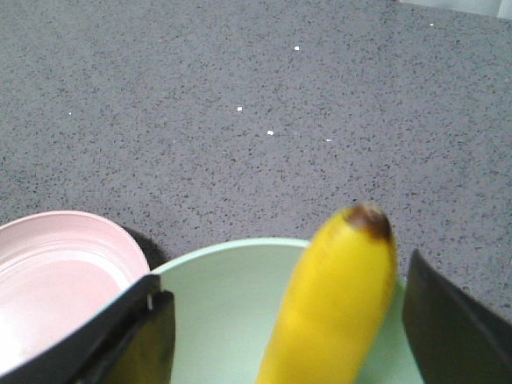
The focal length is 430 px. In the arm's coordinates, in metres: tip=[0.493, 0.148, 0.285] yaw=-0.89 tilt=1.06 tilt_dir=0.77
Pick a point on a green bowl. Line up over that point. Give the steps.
Green bowl: pixel (229, 285)
Where the gripper would land: (310, 361)
Offset right in the picture ≈ -0.044 m
Offset up in the picture ≈ 0.052 m
Picture right, in the arm's axes = (cos(yaw), sin(yaw)) = (cos(-0.89), sin(-0.89)) = (0.629, -0.777)
Picture up, in the arm's axes = (-sin(yaw), cos(yaw)) = (0.777, 0.629)
Move = offset right × picture right + offset up × picture up = -0.044 × (0.629, -0.777) + 0.052 × (0.777, 0.629) = (0.013, 0.067) m
Target = tip + move = (0.493, 0.148) + (0.013, 0.067) = (0.506, 0.215) m
Length of the move = √(0.013² + 0.067²) = 0.068 m
Lined up before moving (within 0.02 m)? 0.068 ≥ 0.02, so no
